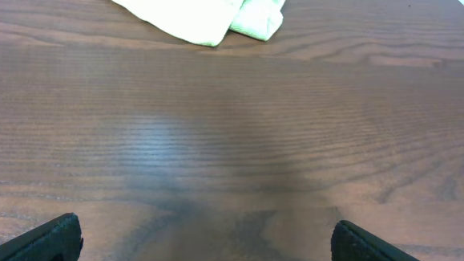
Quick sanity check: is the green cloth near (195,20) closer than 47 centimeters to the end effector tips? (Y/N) Y.
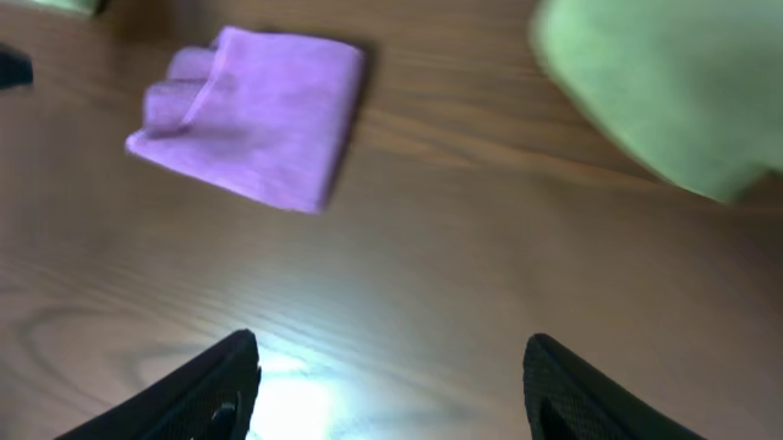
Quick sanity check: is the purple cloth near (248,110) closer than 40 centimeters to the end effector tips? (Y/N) Y.
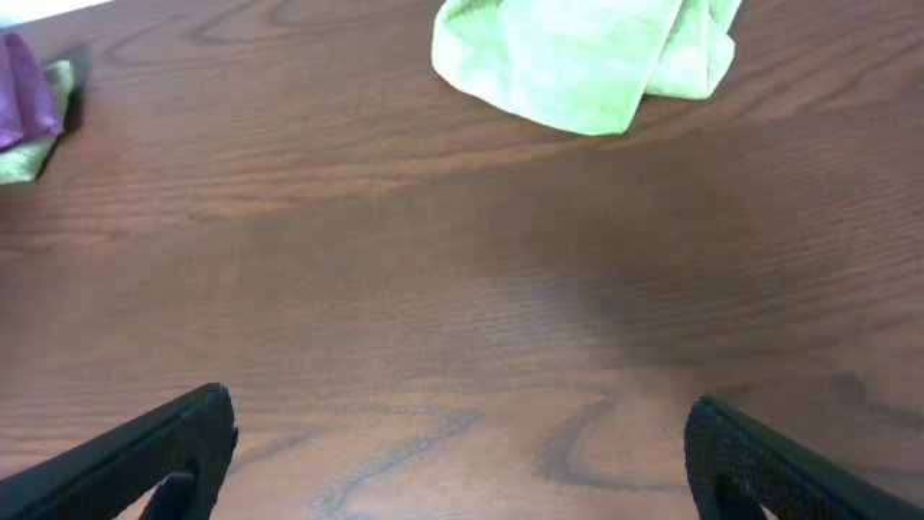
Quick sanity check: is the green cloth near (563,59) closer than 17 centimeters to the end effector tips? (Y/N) N.
